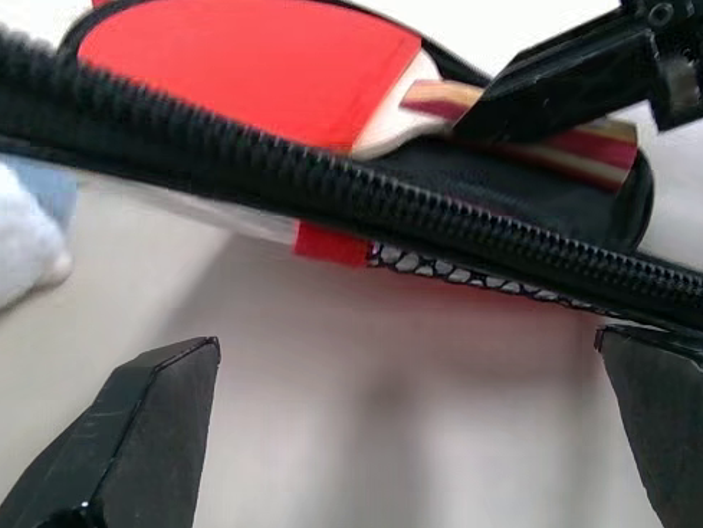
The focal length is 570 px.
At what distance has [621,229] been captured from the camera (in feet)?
0.639

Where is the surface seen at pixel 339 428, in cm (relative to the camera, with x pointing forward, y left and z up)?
(14.6, 0.3, -4.3)

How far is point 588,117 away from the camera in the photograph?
18.7 centimetres

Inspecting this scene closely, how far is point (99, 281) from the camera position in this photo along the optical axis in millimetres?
170

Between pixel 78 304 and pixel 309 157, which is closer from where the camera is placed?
pixel 309 157

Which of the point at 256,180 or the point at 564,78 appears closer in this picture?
the point at 256,180

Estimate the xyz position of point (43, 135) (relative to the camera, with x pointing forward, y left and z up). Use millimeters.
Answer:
(69, 37, 16)

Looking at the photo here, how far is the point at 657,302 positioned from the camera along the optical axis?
9.0 centimetres

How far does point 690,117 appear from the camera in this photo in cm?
17.7

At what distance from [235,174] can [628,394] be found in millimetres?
73

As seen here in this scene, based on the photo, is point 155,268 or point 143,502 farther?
point 155,268

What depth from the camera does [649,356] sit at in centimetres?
8.8

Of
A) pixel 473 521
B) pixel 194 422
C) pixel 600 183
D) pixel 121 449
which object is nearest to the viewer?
pixel 121 449

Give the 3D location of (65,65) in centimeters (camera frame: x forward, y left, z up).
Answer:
(6.8, 3.4, 2.4)

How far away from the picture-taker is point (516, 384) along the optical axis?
0.164m

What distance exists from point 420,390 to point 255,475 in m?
0.050

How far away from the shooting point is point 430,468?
0.143 m

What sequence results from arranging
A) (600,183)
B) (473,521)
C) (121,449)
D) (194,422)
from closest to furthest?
(121,449) < (194,422) < (473,521) < (600,183)

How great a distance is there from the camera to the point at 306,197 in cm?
8.0

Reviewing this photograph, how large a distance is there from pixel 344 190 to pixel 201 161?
0.064 ft

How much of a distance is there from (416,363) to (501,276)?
0.077 m

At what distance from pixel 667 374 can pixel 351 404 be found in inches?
3.40

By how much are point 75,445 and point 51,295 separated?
4.54 inches
